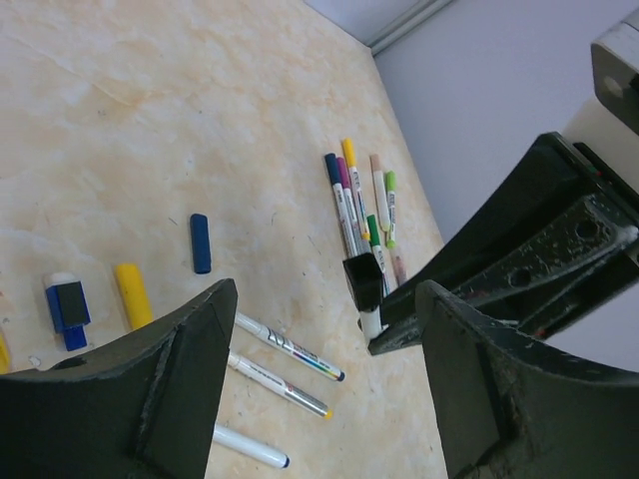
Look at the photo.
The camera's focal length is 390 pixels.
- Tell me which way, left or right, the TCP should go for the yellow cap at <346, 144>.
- Looks like right.
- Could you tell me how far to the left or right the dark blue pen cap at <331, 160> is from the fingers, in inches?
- Best guess: 0.2 inches right.
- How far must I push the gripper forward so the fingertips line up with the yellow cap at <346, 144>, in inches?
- About 13.4 inches, forward only.
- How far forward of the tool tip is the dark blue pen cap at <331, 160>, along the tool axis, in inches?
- I'd say 11.2 inches.
